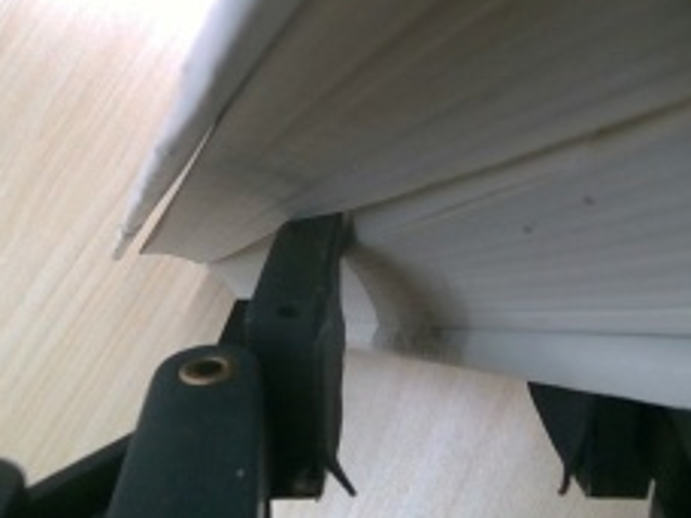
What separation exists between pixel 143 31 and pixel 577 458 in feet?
0.877

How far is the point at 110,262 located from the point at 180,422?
0.207 meters

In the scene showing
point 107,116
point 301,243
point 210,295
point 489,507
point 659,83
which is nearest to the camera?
point 659,83

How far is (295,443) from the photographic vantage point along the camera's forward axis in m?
0.080

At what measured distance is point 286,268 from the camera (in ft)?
0.300

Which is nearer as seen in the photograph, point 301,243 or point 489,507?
point 301,243

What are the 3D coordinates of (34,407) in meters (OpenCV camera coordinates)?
(-0.116, 0.055, 0.254)

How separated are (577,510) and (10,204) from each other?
0.253 metres

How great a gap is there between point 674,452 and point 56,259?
0.251m

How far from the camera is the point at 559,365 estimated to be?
0.271 feet

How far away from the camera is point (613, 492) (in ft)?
0.273

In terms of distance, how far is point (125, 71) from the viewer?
0.940 ft

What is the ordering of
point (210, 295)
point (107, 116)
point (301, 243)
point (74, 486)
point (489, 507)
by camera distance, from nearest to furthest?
point (74, 486)
point (301, 243)
point (489, 507)
point (210, 295)
point (107, 116)

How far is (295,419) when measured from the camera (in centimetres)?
7.9

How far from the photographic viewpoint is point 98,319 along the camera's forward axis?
0.833 ft

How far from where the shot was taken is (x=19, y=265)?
27.7 cm

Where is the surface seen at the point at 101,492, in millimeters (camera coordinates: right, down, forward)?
(-24, 23, 68)

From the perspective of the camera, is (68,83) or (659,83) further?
(68,83)

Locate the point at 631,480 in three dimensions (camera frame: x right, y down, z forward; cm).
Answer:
(3.6, 2.7, 8.2)

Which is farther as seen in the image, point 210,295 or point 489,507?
point 210,295

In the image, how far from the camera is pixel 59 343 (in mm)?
258

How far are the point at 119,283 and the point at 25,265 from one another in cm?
5.1

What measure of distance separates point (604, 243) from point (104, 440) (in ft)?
0.707
